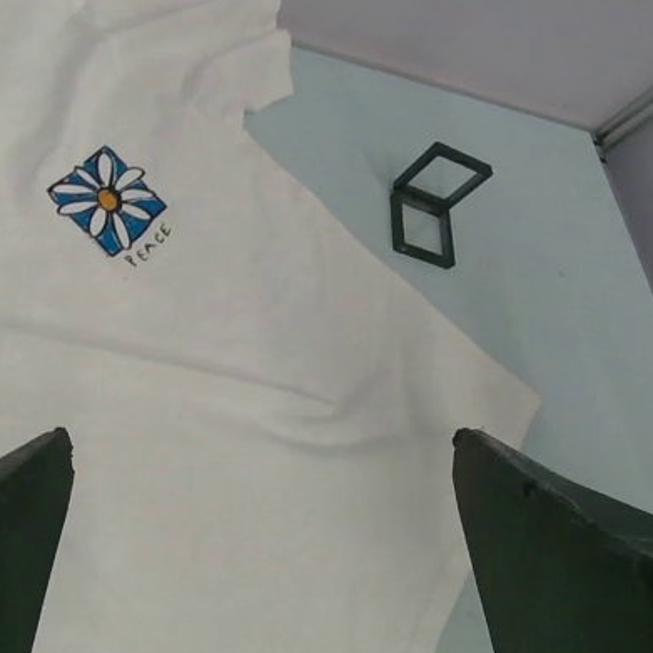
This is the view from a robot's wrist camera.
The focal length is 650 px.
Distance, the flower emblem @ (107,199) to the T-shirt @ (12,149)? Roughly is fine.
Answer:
~0.07 meters
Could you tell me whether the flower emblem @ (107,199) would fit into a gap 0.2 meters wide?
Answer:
yes
